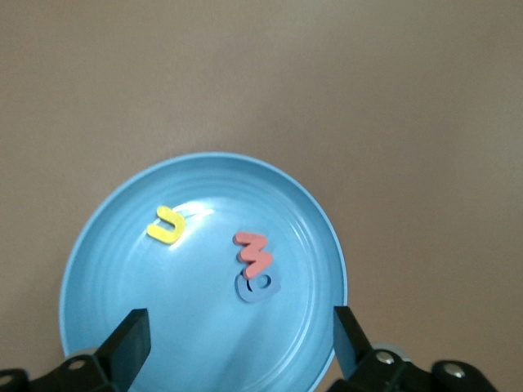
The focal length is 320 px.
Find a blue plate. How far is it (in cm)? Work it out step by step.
Location: (216, 340)
Endpoints: (65, 272), (345, 272)
Span in the image = 345 - 65 = 280 px
Actual span ~ 19.4 cm
Depth = focal length * actual span / span in the image = 320 * 19.4 / 280 = 22.2 cm
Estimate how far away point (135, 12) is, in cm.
25.3
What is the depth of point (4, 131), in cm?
21.2
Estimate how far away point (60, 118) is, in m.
0.224
